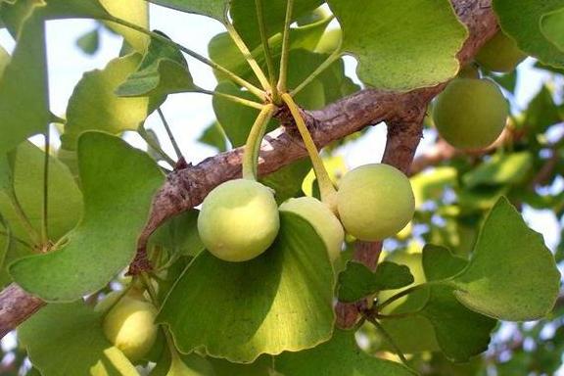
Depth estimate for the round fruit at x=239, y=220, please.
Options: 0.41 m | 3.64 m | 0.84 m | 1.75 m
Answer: 0.41 m
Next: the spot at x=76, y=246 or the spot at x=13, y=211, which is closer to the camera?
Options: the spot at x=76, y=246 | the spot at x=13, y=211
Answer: the spot at x=76, y=246
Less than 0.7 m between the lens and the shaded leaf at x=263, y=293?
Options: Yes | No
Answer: Yes
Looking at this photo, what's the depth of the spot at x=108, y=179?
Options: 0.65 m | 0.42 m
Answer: 0.42 m
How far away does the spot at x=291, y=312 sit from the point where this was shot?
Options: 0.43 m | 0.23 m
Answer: 0.43 m
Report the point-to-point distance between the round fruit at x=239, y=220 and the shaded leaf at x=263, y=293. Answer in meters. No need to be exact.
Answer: 0.04 m
